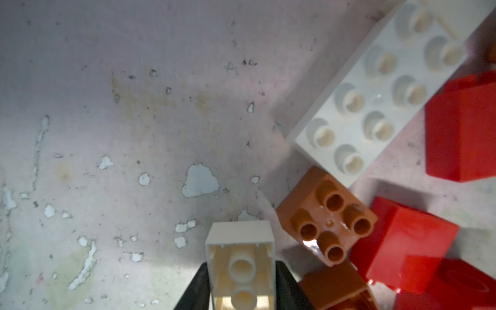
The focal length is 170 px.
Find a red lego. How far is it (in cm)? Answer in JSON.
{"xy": [396, 257], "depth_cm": 8.4}
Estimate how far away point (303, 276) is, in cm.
10.2
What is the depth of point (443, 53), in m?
0.067
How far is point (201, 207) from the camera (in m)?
0.098
